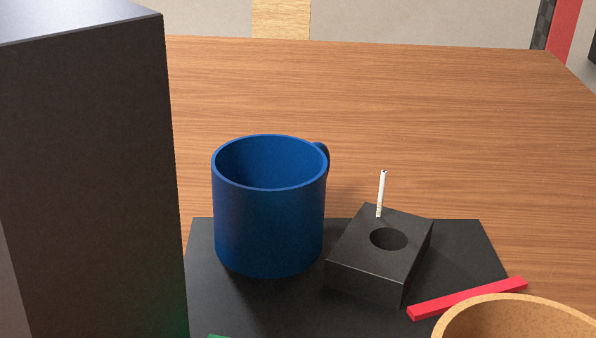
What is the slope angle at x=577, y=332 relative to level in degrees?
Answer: 90
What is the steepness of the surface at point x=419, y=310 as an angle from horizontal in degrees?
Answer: 1
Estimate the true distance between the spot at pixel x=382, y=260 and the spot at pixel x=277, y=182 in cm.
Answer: 12.1
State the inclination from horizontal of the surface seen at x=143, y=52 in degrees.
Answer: 90
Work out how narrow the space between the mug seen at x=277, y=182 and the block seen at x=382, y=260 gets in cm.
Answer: 1.6
